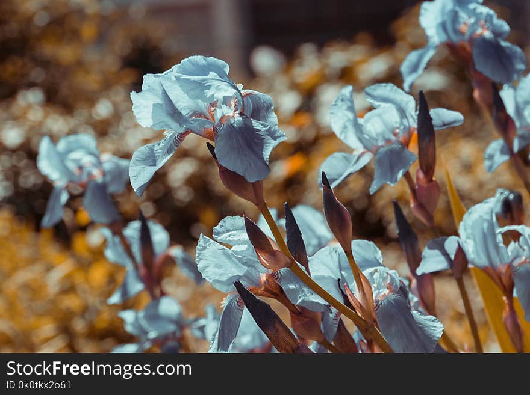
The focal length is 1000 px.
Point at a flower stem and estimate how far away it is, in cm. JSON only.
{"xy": [321, 290], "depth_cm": 53.1}
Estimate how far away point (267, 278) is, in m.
0.57
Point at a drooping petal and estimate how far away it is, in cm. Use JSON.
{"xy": [246, 146], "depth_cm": 53.3}
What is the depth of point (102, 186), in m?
0.87
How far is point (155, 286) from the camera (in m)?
0.83
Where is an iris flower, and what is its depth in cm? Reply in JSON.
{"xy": [205, 118], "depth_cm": 56.5}
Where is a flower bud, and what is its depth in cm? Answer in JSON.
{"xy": [336, 216], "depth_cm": 55.9}
